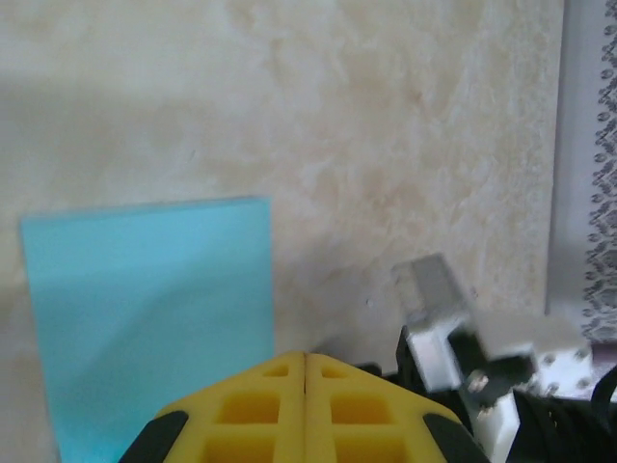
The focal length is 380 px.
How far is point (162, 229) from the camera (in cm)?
15.3
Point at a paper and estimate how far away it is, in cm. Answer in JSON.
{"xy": [152, 296], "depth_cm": 15.3}
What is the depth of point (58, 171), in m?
0.127
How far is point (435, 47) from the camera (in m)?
0.290
